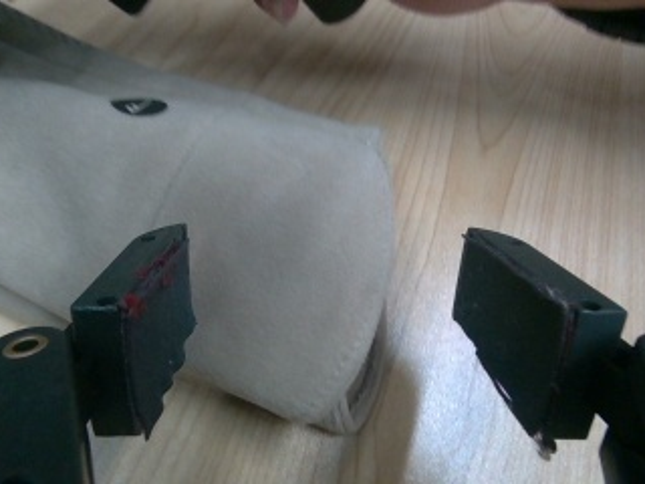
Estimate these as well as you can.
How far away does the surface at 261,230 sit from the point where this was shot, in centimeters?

11.3 cm

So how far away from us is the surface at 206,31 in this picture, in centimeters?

17.9 cm

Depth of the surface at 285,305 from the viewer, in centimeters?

10.5 cm

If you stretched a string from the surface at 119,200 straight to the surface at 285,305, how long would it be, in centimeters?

5.5 cm

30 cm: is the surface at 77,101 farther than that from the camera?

no

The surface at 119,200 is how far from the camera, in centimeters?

11.6 cm

